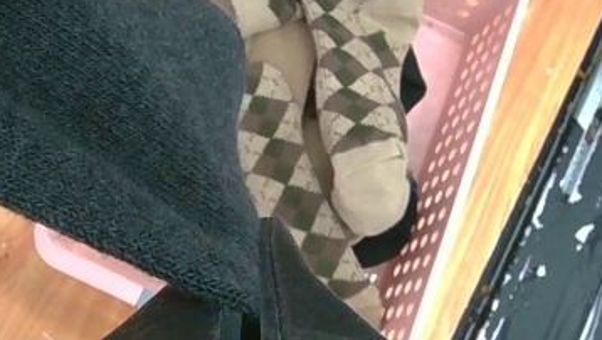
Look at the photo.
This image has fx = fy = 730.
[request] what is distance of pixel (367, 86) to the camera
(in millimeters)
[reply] It's 427 millimeters away.
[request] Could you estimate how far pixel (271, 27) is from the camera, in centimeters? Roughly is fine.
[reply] 44 centimeters from the camera.
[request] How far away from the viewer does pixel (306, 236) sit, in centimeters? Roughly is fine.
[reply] I'd estimate 42 centimeters.
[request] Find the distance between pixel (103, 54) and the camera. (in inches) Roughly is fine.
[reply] I'd say 4 inches.
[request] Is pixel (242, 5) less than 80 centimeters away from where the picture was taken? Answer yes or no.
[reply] yes
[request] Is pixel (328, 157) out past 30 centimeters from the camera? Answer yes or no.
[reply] yes
